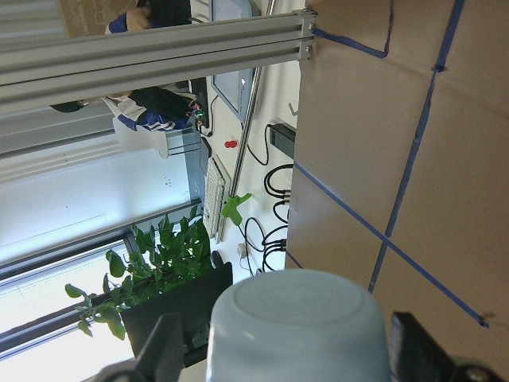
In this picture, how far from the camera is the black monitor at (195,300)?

Around 1044 mm.

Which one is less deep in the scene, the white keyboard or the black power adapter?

The black power adapter.

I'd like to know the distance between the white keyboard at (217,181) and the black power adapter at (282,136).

Around 513 mm.

